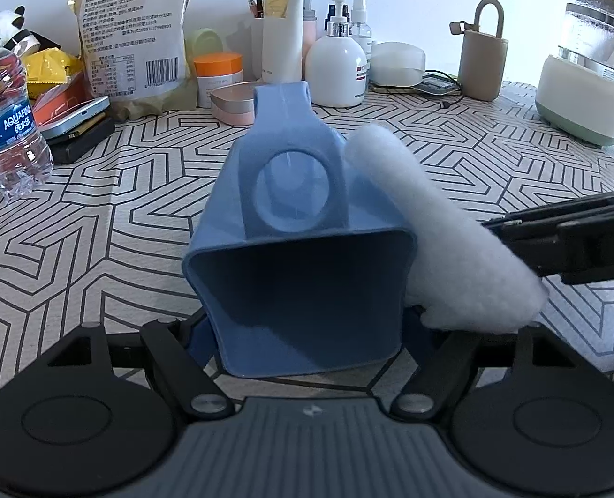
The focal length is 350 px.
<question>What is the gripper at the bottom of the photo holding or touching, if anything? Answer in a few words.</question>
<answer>A blue hollow object</answer>
<question>How far off is pixel column 107, row 448 from whoever took this picture?</question>
<answer>I'd estimate 47 mm.</answer>
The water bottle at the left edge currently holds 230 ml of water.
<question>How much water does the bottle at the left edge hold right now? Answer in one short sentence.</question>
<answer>The bottle holds 230 ml of water.</answer>
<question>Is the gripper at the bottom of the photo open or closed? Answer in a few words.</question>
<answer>Partly open</answer>
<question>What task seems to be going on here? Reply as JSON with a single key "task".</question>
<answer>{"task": "handling a blue hollow object, possibly wiping it with a fuzzy white item"}</answer>
